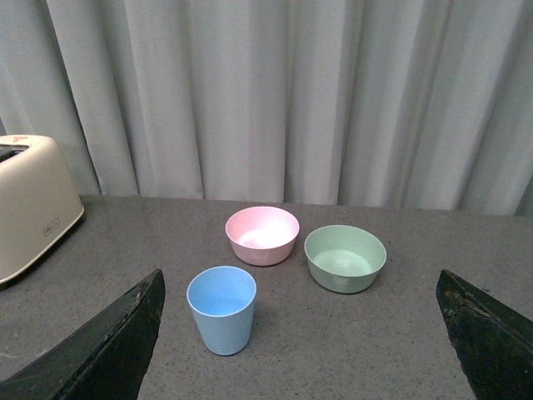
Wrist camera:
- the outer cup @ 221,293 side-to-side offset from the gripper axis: 6.6 cm left.
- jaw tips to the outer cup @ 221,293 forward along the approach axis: 22.4 cm.
